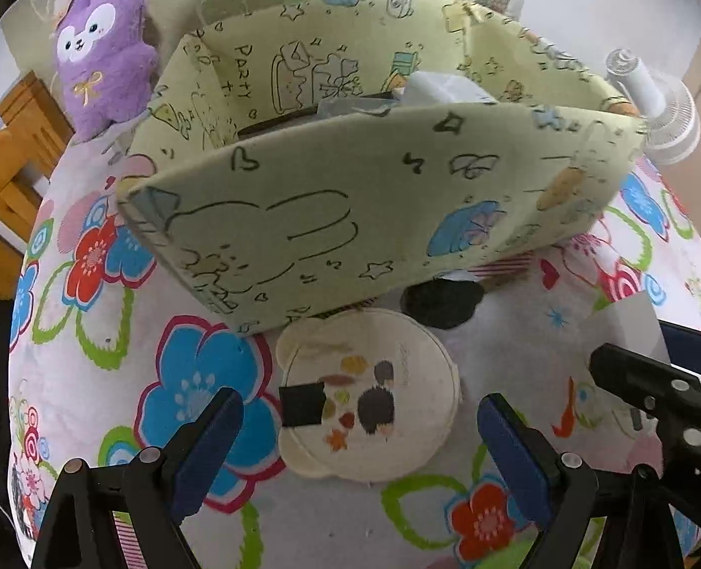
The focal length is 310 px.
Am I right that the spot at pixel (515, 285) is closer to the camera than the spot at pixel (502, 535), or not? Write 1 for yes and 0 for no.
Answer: 0
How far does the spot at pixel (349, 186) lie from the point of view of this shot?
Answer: 6.8 cm
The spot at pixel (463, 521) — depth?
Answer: 9.7 cm
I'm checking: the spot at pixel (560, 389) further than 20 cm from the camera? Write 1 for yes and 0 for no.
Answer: 0
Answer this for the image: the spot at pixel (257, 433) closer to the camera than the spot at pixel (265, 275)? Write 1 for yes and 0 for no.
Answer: 0
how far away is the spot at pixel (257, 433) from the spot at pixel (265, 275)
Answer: 7.3 cm
